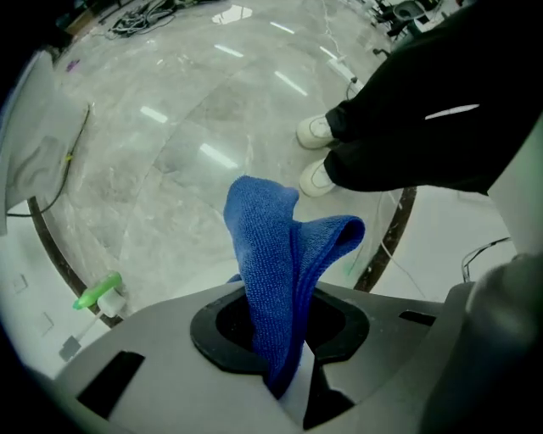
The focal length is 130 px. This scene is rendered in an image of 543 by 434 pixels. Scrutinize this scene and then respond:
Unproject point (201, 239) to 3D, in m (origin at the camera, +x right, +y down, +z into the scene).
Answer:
(-0.230, 0.074, 0.370)

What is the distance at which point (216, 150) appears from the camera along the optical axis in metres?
0.348

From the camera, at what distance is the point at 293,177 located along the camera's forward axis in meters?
0.416

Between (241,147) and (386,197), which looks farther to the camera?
(386,197)

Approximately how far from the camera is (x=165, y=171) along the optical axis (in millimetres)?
317

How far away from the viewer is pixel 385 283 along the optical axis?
468mm

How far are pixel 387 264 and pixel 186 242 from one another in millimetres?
885

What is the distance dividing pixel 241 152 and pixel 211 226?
24.9 cm

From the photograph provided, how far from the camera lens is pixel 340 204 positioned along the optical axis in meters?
0.496

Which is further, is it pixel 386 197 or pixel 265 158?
pixel 386 197

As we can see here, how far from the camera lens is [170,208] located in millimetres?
336

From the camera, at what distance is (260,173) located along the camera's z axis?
38.8 cm

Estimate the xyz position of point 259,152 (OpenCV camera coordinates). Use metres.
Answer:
(-0.048, -0.202, 0.379)

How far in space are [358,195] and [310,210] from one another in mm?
265

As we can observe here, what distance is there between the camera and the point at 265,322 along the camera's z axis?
66mm

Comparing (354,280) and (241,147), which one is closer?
(241,147)

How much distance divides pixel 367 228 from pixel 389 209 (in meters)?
0.225

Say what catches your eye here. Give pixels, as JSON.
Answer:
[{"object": "folded blue cloth", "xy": [281, 271]}]
